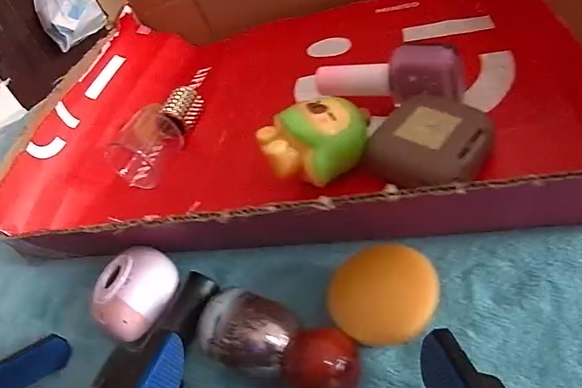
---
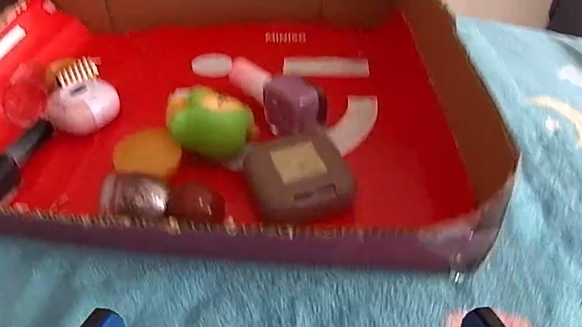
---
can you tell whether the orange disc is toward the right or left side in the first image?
right
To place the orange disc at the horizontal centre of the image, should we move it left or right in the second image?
right
